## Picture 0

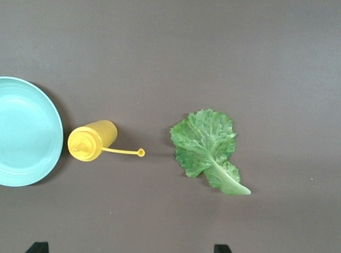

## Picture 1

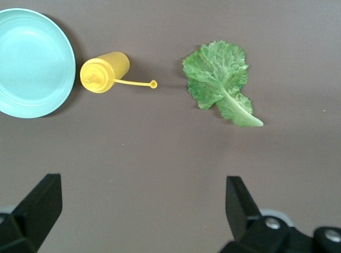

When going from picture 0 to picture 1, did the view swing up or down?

Down.

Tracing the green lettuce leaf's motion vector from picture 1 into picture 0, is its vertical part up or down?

Down.

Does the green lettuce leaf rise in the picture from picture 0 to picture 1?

Yes.

